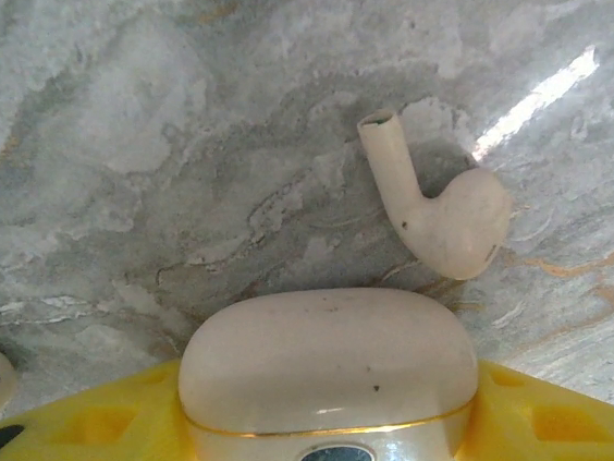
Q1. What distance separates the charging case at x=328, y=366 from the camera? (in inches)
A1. 2.6 in.

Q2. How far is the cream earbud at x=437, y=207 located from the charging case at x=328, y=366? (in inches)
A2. 1.2 in.

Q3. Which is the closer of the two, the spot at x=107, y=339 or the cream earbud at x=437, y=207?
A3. The cream earbud at x=437, y=207.

